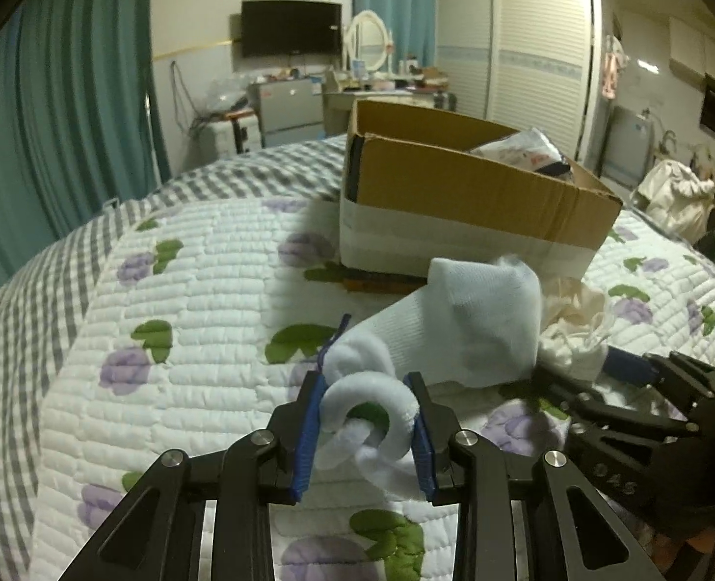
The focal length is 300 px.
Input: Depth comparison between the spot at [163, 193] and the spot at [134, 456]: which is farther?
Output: The spot at [163, 193]
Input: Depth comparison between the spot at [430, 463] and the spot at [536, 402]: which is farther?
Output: The spot at [536, 402]
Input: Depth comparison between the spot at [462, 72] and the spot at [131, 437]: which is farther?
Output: The spot at [462, 72]
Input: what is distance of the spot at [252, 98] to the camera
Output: 1353 mm
